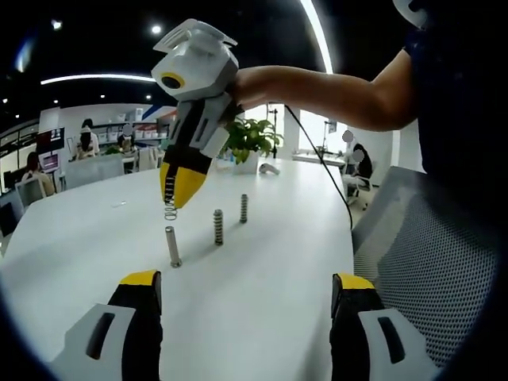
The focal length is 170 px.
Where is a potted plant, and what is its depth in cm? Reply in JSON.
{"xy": [252, 138], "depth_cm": 82.1}
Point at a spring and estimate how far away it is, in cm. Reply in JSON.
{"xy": [170, 186], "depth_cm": 17.5}
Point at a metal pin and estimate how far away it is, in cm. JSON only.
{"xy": [170, 230], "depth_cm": 18.4}
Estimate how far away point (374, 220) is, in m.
0.264
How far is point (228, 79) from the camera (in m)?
0.144
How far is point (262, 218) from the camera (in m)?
0.365
